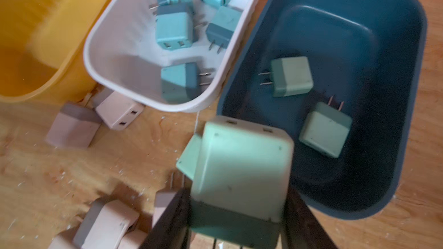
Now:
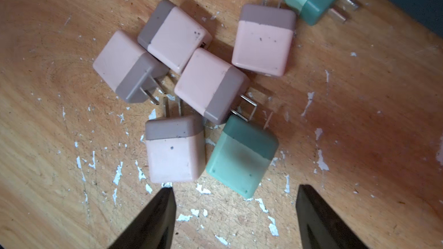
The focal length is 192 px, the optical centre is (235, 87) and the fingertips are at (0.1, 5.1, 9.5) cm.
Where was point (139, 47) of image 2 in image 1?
out of view
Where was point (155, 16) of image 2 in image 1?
[88, 217]
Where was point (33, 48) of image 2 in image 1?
out of view
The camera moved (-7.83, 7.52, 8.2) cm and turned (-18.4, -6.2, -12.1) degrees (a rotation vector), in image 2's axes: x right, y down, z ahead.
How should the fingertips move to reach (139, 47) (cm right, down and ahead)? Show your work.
Match in image 1: out of view, so can't triangulate
Depth by eye ~ 15.8 cm
Right of the camera ~ -7.9 cm
Down from the camera ~ -3.0 cm
Offset = (right, down, depth) - fingertips = (-7.9, -3.0, 15.8) - (0.1, 5.1, 9.5) = (-8.0, -8.1, 6.3) cm
If I closed now, would that point be between the fingertips? no
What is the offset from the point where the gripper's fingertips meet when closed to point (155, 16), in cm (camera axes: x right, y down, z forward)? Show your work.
Match in image 1: (88, 217)
Lens distortion: small, but non-square pixels can throw off triangulation
Depth by eye ~ 15.5 cm
Right of the camera ~ -6.4 cm
Down from the camera ~ -5.3 cm
Offset = (right, down, depth) - fingertips = (-6.4, -5.3, 15.5) - (0.1, 5.1, 9.5) = (-6.5, -10.4, 6.0) cm
If I closed now, would that point be between the fingertips? no
